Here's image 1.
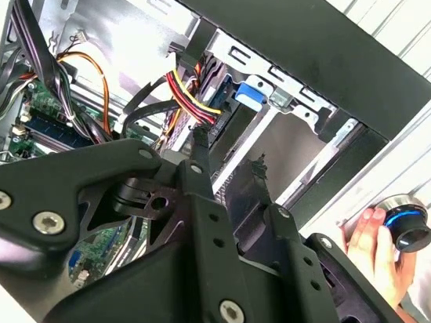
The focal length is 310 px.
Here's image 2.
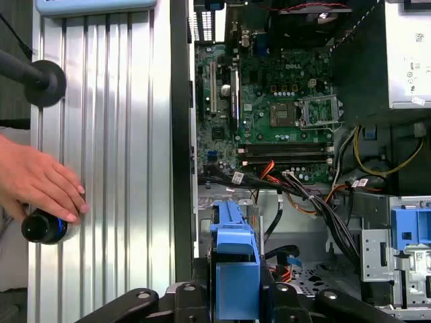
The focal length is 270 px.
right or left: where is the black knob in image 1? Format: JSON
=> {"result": "right"}
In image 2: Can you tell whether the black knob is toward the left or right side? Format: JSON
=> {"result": "left"}
